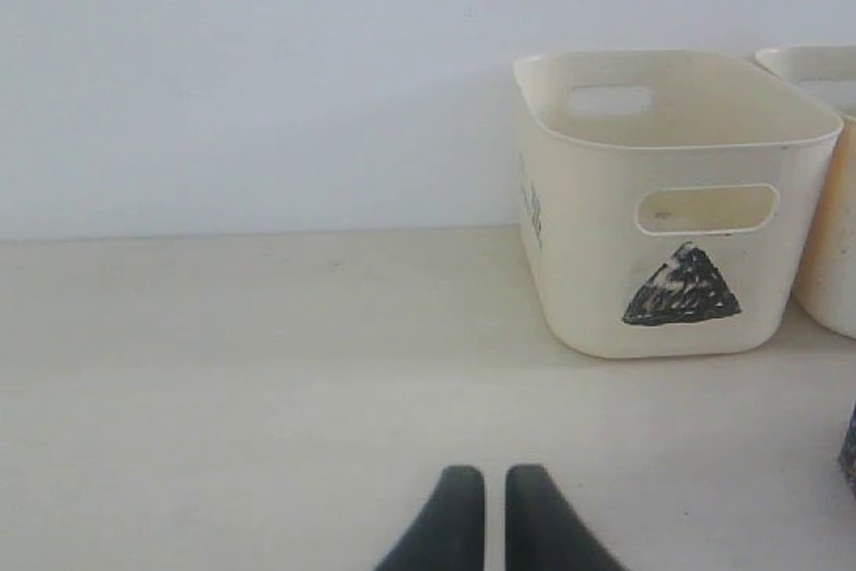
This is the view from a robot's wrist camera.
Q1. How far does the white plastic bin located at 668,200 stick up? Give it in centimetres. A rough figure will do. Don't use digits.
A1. Fifteen centimetres

